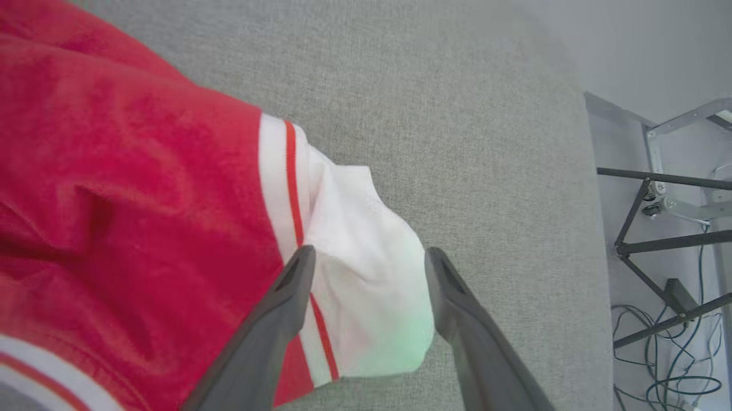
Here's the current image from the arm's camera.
For my depth test, please say which of the point at x=285, y=27 and the point at x=230, y=241 is the farther object.
point at x=285, y=27
For my depth test, please say which of the point at x=466, y=234 and the point at x=512, y=138 is the farther object.
point at x=512, y=138
What distance separates the point at x=508, y=316 from the camera, in metres? Digits only.
0.18
the depth at the point at x=474, y=125, in metres? Digits only.
0.21
Estimate depth: the point at x=532, y=314. Use metres. Digits only.
0.19
I need the actual distance from the point at x=532, y=314 to the point at x=230, y=241, not the on-screen one. Use metres. Digits only.
0.19
How far is the point at x=512, y=138 from the point at x=466, y=234, in metres? Digits only.
0.09
Distance, the point at x=508, y=316 to the point at x=285, y=27, in metres? Digits only.
0.23
